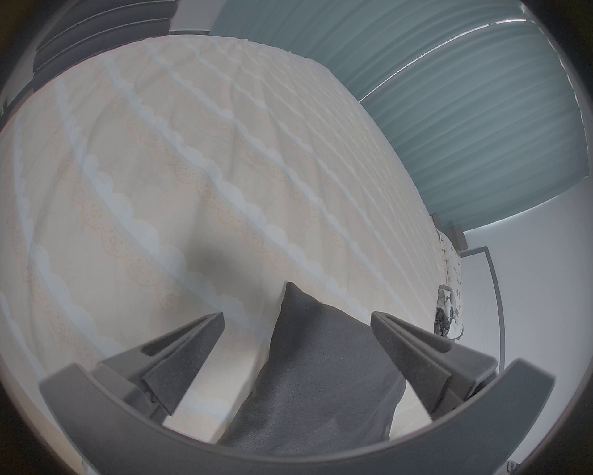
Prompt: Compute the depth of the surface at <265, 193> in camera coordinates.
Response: 15.7 centimeters.

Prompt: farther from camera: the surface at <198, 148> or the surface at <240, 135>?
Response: The surface at <240, 135>.

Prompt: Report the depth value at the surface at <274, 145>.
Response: 18.5 centimeters.

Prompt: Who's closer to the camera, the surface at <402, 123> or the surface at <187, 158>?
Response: The surface at <187, 158>.

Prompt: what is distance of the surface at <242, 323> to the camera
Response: 11.1 centimeters.

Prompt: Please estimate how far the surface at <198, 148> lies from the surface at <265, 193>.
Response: 7.9 centimeters.

